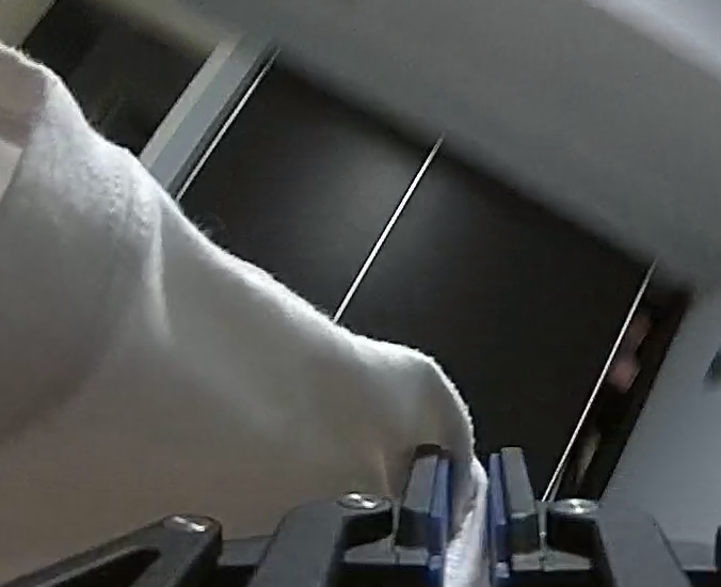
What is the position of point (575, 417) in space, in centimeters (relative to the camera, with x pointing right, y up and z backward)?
(72.6, -42.8, -263.3)

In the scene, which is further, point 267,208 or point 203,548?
point 267,208

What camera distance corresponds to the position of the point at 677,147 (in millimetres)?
2262

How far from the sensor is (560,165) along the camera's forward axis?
2684 mm

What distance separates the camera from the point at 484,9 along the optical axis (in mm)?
2168

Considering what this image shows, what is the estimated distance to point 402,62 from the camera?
8.663ft

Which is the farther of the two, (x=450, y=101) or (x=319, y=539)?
(x=450, y=101)

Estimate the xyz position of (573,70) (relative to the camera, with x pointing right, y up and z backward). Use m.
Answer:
(0.611, 0.654, -2.213)

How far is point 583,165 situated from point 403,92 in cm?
67.7

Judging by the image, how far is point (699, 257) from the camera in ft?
8.796

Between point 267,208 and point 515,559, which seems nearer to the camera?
point 515,559

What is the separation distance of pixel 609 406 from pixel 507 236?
0.704 metres

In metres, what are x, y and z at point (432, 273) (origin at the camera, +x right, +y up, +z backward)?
(0.241, 0.066, -2.676)

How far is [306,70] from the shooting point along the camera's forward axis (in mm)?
2806

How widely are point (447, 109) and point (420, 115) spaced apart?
10.2cm

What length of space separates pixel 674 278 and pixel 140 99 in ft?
7.685

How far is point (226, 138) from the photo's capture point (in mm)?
2730

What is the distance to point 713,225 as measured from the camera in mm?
2524

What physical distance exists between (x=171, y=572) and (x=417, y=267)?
260.9 centimetres

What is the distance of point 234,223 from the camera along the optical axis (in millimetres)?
2664

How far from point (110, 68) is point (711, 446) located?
9.413 feet
